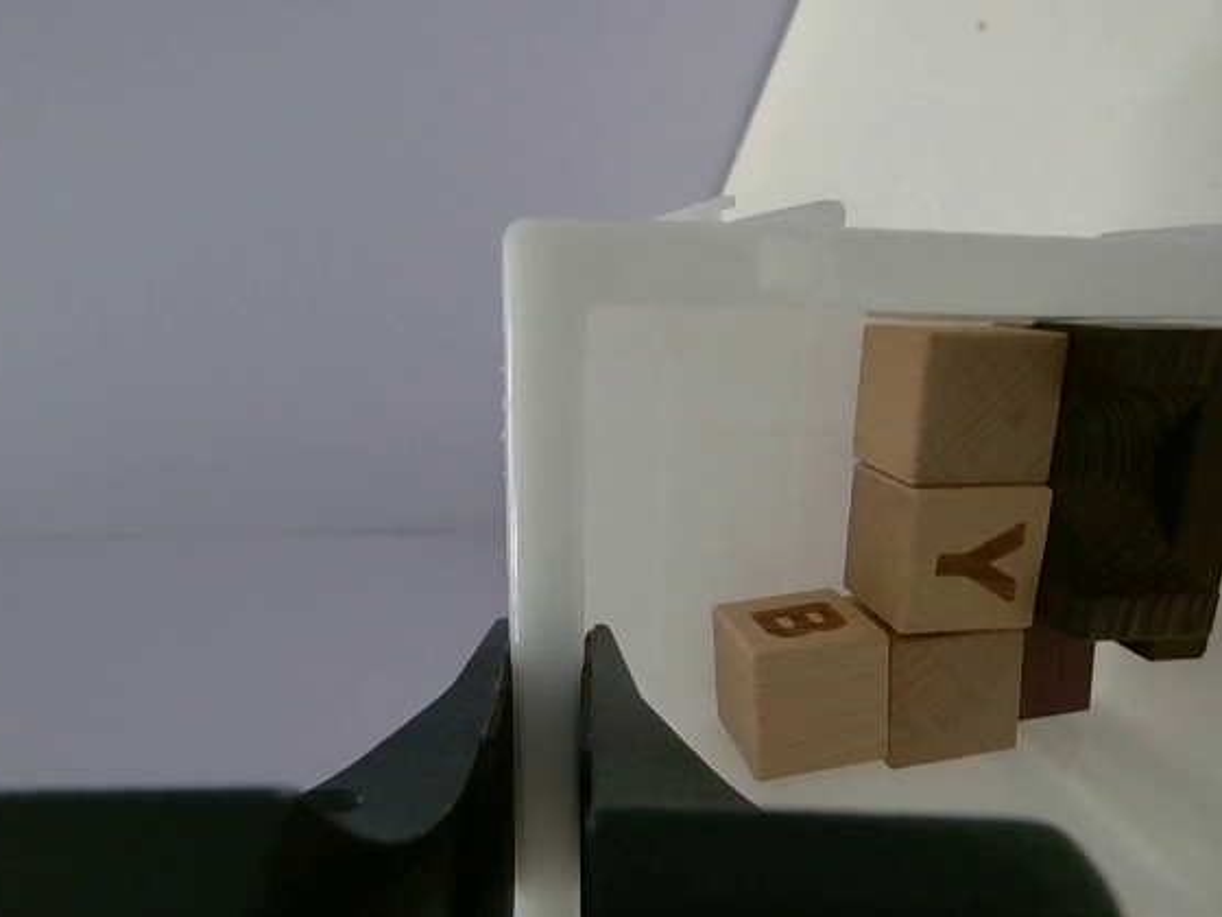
Is the measured width of the small tan cube at x=801, y=656 below 0.06 m? True or false?

true

To reach the small tan cube at x=801, y=656 in this image, which way should the plastic container at x=686, y=350 go vertically?

down

Which horizontal direction must the small tan cube at x=801, y=656 itself travel to be centred in the picture?

left

